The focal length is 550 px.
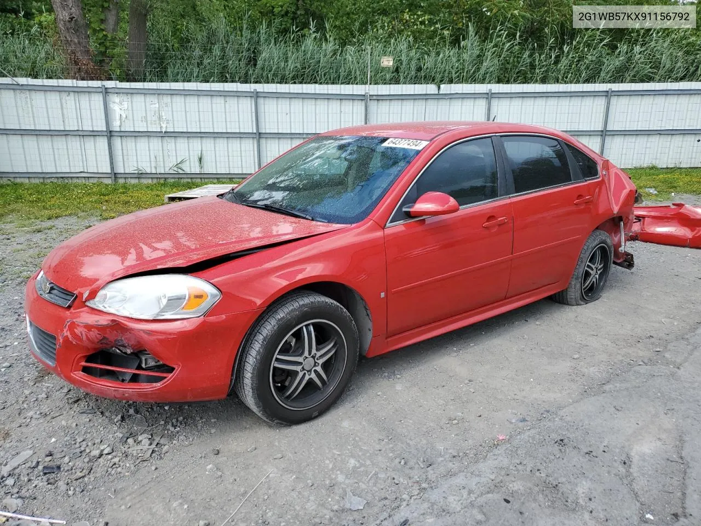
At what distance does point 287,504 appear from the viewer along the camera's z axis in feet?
7.93

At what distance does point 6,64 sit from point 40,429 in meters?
11.9

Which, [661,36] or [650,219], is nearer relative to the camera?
[650,219]

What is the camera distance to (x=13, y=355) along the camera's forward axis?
3.79 m

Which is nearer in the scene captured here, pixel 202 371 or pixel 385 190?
pixel 202 371

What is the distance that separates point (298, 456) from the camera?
2.76m

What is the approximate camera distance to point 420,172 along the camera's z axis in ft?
11.3

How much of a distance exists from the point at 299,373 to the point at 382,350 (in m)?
0.66

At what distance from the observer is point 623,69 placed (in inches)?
558

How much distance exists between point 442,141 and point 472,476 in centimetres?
208

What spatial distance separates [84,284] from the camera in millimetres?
2736

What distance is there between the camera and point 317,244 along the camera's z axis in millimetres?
2998

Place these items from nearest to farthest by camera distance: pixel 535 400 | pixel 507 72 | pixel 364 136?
pixel 535 400 < pixel 364 136 < pixel 507 72

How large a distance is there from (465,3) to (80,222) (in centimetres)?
1415

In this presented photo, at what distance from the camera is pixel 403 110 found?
40.4 ft

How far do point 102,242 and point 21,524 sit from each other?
4.81 feet

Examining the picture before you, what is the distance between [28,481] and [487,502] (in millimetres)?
2091

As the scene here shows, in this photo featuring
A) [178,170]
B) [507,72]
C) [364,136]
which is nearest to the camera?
[364,136]

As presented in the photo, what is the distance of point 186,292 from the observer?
8.59 feet

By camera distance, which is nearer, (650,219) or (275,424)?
(275,424)

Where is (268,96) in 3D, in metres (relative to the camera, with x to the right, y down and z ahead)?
(-1.75, -3.53, 11.73)

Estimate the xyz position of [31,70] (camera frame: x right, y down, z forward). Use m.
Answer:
(-7.03, -4.24, 12.18)

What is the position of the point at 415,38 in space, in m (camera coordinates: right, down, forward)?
(2.10, -7.22, 17.75)
